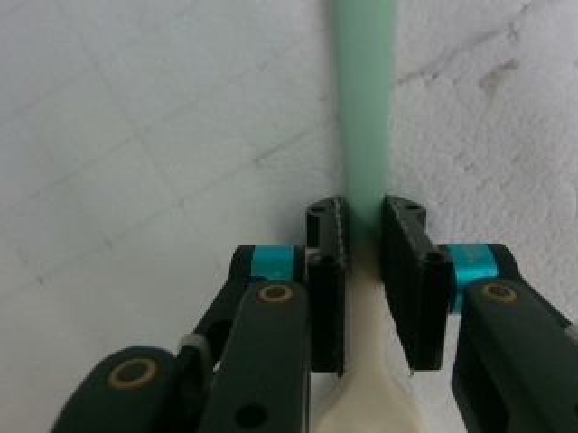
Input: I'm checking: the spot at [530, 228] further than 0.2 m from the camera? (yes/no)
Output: no
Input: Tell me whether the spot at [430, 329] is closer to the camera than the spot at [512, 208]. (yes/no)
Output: yes
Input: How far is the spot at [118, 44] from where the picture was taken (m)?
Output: 0.101 m.
